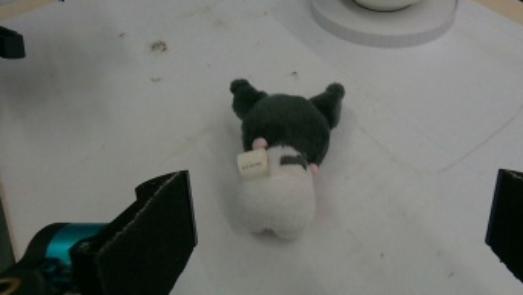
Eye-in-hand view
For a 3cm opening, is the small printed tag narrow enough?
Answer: Yes.
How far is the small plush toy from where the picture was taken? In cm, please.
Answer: I'd estimate 21.9cm.
